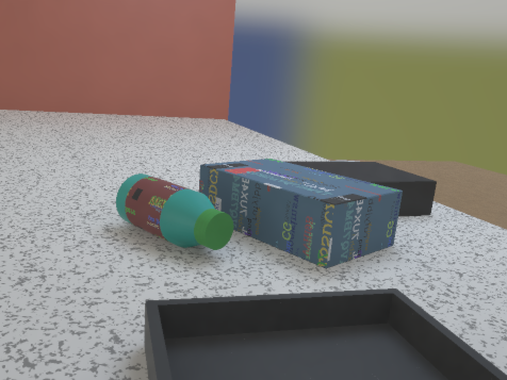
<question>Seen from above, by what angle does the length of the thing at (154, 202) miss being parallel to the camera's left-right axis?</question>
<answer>43 degrees</answer>
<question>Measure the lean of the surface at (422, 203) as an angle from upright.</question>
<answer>0 degrees</answer>
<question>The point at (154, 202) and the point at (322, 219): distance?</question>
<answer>13.5 centimetres</answer>
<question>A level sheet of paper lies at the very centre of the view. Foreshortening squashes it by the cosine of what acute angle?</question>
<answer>77 degrees</answer>
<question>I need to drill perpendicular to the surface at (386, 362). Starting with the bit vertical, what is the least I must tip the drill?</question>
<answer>0 degrees</answer>
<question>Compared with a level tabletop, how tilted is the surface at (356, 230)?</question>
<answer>90 degrees</answer>
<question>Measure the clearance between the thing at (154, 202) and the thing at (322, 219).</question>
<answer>3.8 centimetres</answer>
